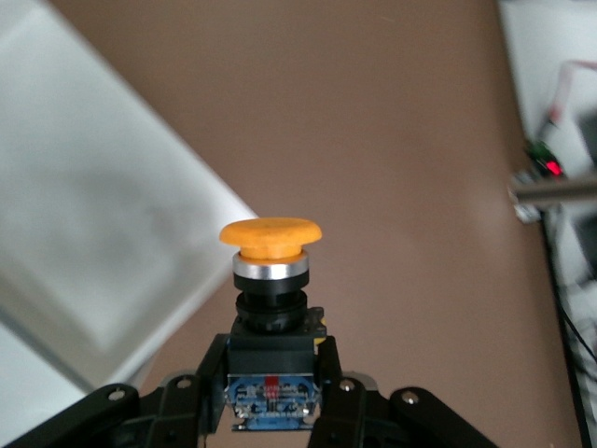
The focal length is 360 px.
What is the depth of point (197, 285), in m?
0.336
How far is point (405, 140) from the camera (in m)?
0.566
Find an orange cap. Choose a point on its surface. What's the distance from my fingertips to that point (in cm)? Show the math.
Where the fingertips would meet: at (277, 356), depth ≈ 16.4 cm
Orange cap: at (264, 238), depth ≈ 13.7 cm
Ahead = object depth − fingertip depth = 13.7 − 16.4 = -2.7 cm
Right of the fingertips ≈ -0.3 cm
Down from the fingertips ≈ -5.5 cm
Total distance = √(ahead² + right² + down²) = √((-2.7)² + (-0.3)² + (-5.5)²) = 6.1 cm
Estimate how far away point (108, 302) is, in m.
0.326
